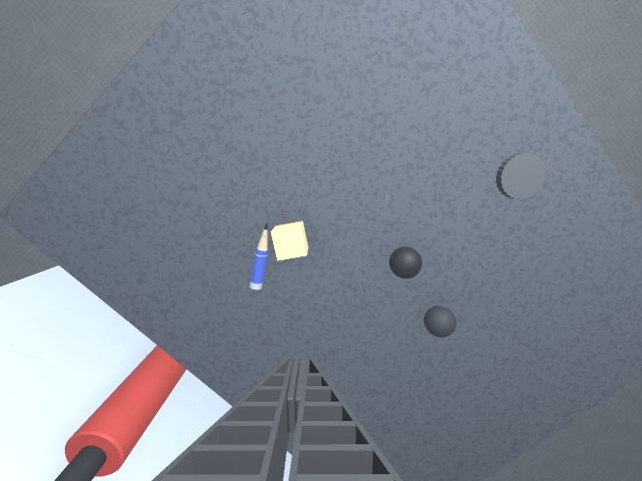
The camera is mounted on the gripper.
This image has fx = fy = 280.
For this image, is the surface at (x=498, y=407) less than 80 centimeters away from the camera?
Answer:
Yes
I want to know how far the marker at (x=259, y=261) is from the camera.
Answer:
37.9 centimeters
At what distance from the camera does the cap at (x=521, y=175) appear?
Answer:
35.7 centimeters
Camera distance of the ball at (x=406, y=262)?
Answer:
35.3 centimeters
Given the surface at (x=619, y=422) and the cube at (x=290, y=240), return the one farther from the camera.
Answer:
The surface at (x=619, y=422)
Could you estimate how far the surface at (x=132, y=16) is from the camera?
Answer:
92.5 centimeters
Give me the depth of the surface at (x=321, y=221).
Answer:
38.2 centimeters
